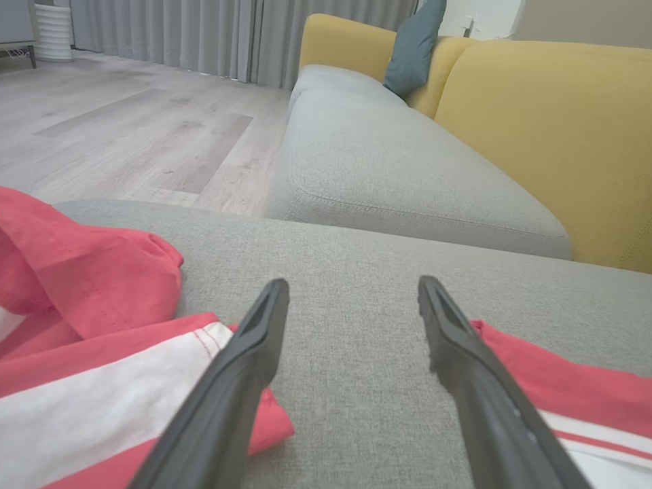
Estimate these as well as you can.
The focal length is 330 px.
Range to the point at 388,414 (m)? About 0.166 m
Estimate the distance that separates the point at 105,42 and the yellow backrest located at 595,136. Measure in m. About 3.952 m
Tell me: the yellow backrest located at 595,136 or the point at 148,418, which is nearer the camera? The point at 148,418
